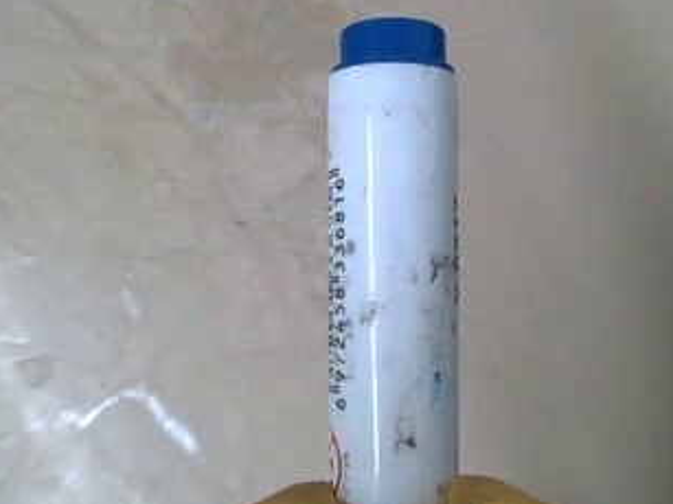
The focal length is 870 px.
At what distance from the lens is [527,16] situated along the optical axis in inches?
7.47

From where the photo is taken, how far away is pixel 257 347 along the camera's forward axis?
0.608ft

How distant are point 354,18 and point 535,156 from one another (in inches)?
2.05

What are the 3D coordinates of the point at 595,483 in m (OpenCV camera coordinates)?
(0.052, 0.046, 0.171)

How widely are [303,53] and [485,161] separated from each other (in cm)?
4.8

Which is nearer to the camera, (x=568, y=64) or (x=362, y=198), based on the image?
(x=362, y=198)

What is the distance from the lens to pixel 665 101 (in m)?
0.182

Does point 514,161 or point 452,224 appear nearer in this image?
point 452,224

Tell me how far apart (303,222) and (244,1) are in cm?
5.5

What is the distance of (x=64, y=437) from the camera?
188 mm

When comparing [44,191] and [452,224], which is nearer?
[452,224]

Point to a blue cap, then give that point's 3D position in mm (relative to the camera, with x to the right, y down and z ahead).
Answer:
[393, 44], at (6, -21, 87)

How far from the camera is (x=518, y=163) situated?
0.184m

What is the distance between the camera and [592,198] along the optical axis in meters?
0.180

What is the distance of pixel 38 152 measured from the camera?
0.200 meters

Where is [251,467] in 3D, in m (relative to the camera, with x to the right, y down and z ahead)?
(-0.017, 0.044, 0.181)

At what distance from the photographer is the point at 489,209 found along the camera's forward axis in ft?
0.601
